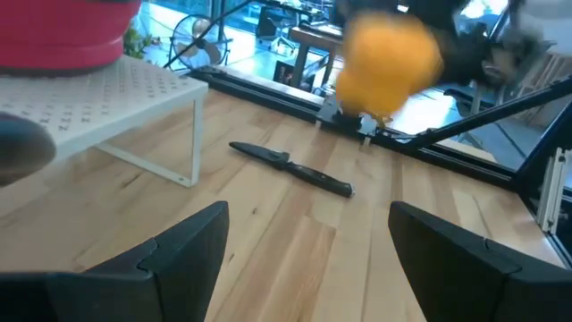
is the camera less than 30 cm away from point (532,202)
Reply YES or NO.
NO.
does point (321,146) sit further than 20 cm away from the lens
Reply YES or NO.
YES.
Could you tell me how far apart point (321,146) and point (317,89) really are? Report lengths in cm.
Approx. 227.1 cm.
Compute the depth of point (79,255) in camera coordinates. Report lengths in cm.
Approx. 26.1 cm.
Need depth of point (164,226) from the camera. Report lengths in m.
Approx. 0.309 m.
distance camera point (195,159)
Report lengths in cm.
Approx. 34.8 cm.
